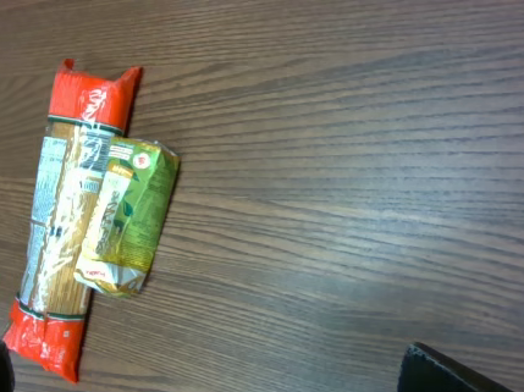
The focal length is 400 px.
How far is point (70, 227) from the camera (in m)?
0.362
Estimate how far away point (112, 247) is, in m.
0.334
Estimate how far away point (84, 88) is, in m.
0.370
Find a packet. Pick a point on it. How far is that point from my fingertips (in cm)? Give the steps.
Where the fingertips would meet: pixel (204, 363), depth ≈ 9.5 cm
Packet: pixel (128, 214), depth ≈ 33.6 cm
Ahead = object depth − fingertip depth = 33.6 − 9.5 = 24.1 cm
Right of the fingertips ≈ -6.4 cm
Down from the fingertips ≈ -3.8 cm
Total distance = √(ahead² + right² + down²) = √(24.1² + (-6.4)² + (-3.8)²) = 25.2 cm
